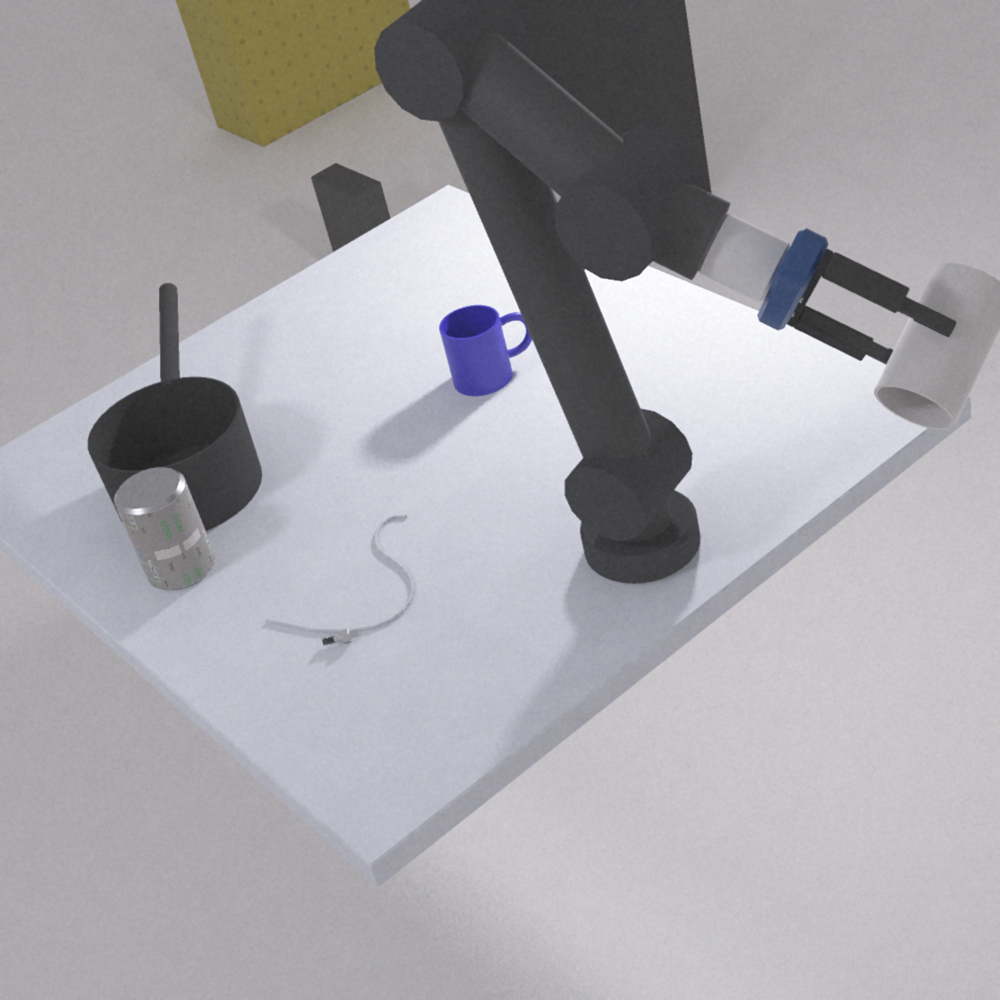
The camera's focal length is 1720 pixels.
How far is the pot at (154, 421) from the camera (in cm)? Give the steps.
True size ≈ 16.7 cm
Endpoints: (89, 453), (229, 386)
Apparent size = √((229 − 89)² + (453 − 386)²) = 155 px
Depth = focal length × true size / apparent size = 1720 × 16.7 / 155 = 185.3 cm
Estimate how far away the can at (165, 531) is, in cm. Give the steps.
True size ≈ 12.7 cm
Endpoints: (141, 471), (187, 586)
Apparent size = √((187 − 141)² + (586 − 471)²) = 124 px
Depth = focal length × true size / apparent size = 1720 × 12.7 / 124 = 176.2 cm
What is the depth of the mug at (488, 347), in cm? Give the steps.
True size ≈ 10.0 cm
Endpoints: (477, 305), (499, 389)
Apparent size = √((499 − 477)² + (389 − 305)²) = 87 px
Depth = focal length × true size / apparent size = 1720 × 10.0 / 87 = 197.7 cm
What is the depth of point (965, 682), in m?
2.596
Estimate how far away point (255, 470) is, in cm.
188.2
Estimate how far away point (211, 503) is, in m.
1.833
